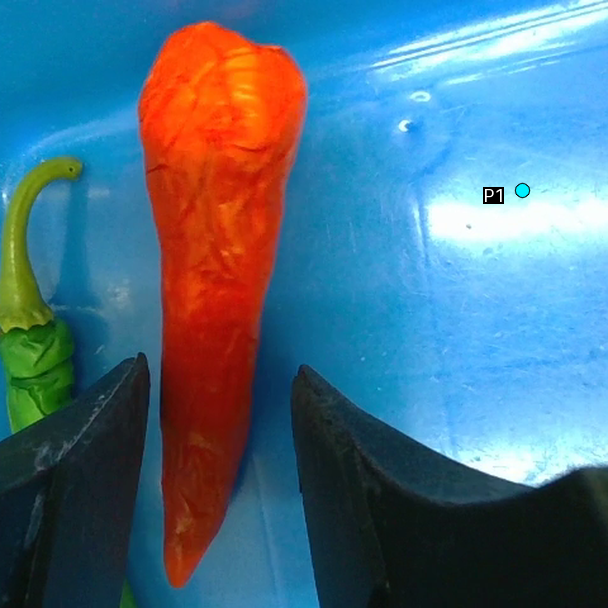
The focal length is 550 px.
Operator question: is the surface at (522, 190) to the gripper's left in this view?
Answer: nope
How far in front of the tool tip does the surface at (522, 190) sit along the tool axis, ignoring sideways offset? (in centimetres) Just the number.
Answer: 2.8
